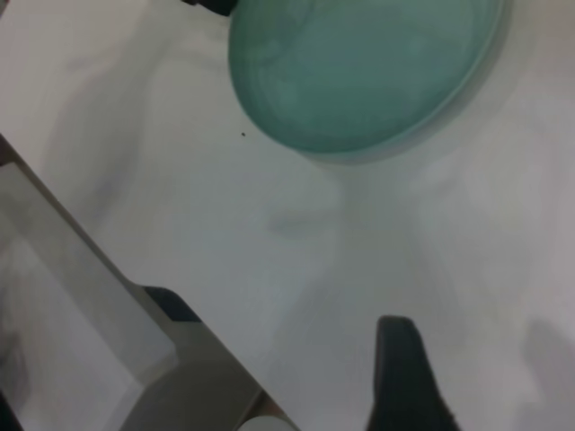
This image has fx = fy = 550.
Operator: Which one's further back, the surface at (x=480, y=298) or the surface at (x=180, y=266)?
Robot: the surface at (x=180, y=266)
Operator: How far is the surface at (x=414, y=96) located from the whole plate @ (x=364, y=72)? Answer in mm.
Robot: 44 millimetres
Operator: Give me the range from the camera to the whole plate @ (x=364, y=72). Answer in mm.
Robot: 381 millimetres
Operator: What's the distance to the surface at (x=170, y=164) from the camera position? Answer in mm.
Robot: 468 millimetres
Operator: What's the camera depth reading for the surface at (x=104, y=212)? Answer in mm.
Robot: 501 millimetres
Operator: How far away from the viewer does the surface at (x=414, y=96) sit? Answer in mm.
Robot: 357 millimetres
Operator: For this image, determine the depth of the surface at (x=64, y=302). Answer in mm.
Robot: 1004 millimetres
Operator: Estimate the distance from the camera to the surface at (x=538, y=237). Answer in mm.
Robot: 308 millimetres
